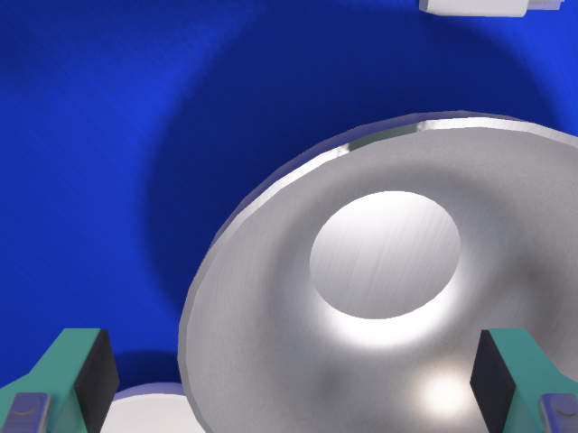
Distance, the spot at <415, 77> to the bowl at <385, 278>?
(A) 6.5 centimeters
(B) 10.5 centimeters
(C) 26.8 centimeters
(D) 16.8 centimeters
B
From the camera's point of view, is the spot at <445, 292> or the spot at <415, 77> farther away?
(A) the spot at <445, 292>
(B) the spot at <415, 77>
A
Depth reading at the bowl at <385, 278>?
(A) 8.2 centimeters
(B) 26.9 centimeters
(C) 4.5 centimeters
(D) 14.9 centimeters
B
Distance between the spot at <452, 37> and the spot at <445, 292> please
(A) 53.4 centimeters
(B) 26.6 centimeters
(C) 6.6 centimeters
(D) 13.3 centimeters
D
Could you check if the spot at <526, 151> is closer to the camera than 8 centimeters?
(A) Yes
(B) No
B
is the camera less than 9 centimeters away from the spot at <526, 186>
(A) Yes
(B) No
B
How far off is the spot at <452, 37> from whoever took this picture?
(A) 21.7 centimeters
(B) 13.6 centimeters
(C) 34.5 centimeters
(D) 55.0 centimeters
A
